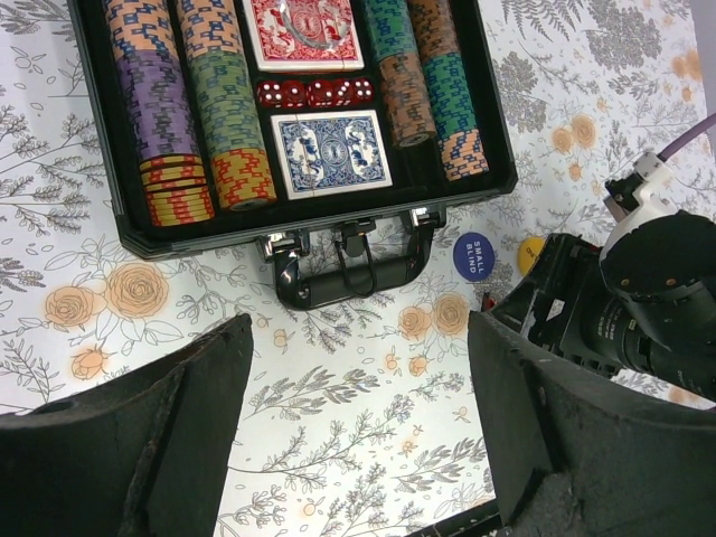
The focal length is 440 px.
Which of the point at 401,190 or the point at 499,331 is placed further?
the point at 401,190

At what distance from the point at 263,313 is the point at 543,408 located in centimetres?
27.5

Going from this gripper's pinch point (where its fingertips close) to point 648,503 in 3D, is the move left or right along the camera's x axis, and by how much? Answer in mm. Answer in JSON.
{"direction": "right", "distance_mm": 41}

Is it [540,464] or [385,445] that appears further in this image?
[385,445]

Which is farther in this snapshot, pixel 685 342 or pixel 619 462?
pixel 685 342

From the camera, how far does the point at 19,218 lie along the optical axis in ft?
0.909

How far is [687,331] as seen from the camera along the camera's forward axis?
22.9 centimetres

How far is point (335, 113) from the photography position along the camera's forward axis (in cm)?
34.8

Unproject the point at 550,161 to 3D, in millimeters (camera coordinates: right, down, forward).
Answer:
(206, -120, 484)

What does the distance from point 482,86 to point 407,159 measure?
9.6 centimetres

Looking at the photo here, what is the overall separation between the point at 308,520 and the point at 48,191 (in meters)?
0.300

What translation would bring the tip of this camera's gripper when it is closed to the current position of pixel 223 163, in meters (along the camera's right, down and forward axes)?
(-0.093, -0.091, 0.144)

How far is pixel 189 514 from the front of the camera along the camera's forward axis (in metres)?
0.096

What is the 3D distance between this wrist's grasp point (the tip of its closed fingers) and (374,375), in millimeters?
233

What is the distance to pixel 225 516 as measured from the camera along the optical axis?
0.313 metres

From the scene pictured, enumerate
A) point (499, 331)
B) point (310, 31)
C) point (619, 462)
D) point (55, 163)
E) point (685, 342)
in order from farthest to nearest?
point (310, 31) > point (55, 163) > point (685, 342) > point (499, 331) > point (619, 462)

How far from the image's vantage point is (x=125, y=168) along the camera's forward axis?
10.70 inches

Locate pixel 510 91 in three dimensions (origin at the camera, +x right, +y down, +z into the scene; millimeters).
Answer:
(156, -191, 467)

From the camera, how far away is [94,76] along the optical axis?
0.860 ft

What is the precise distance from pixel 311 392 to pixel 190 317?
0.109 meters

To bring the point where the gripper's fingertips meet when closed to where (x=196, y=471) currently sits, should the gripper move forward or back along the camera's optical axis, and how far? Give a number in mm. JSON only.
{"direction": "back", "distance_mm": 50}

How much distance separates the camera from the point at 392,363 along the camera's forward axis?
38.0 centimetres

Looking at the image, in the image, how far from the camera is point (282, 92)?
33.4 cm

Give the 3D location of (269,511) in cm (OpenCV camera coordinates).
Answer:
(-7.2, 18.1, 32.6)

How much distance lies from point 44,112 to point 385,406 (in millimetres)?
330

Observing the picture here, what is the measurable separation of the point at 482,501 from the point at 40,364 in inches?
14.81

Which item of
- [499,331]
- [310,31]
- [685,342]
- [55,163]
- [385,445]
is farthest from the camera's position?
[385,445]
